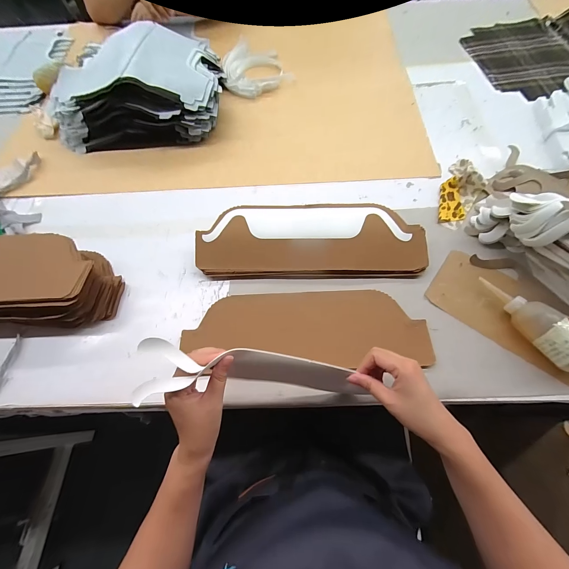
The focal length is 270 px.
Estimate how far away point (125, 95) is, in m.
0.617
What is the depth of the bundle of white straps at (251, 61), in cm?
76.7
